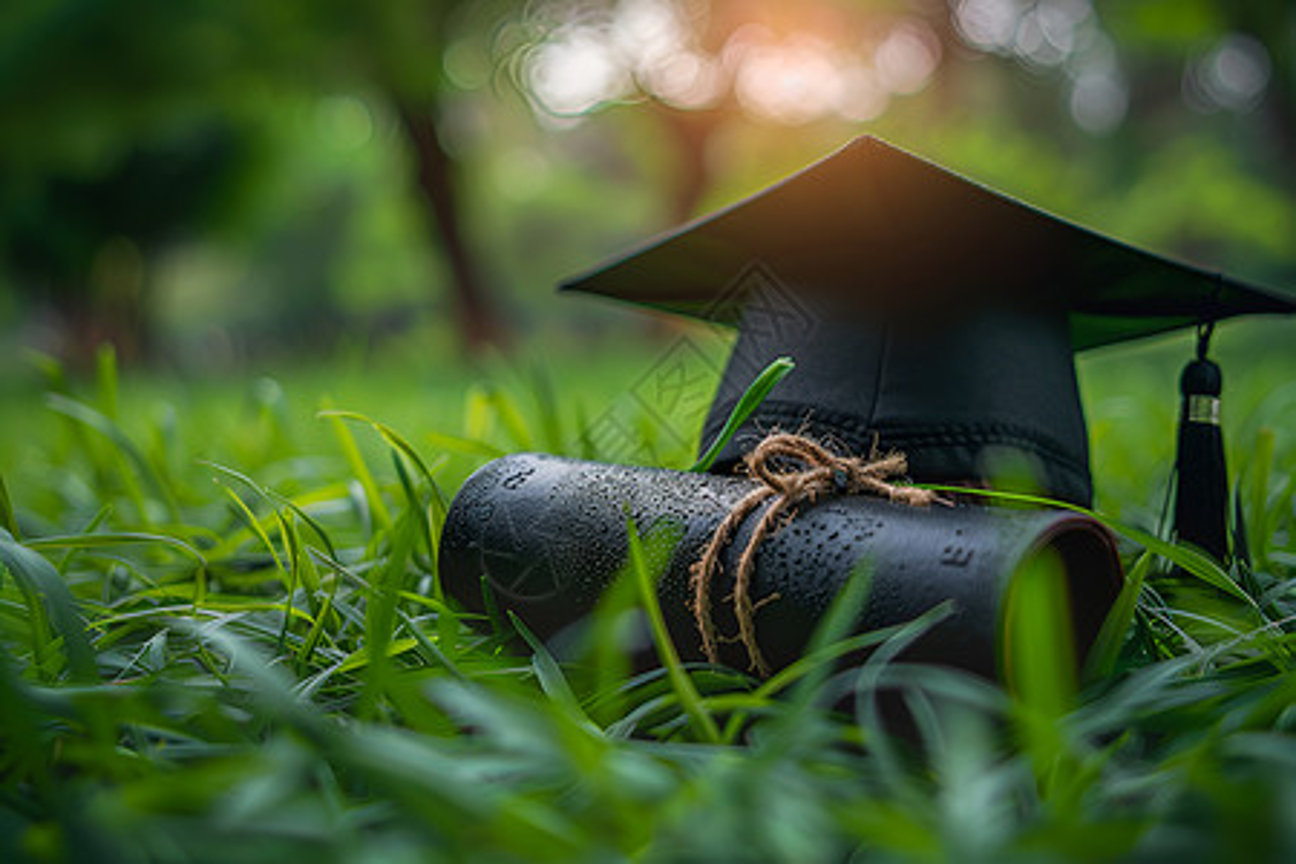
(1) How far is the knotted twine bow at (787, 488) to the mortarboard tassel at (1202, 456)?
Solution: about 200mm
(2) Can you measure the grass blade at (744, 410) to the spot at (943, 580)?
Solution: about 115mm
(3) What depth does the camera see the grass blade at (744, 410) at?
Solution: about 483mm
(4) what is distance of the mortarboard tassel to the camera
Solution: about 541mm
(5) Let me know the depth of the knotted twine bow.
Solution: about 444mm
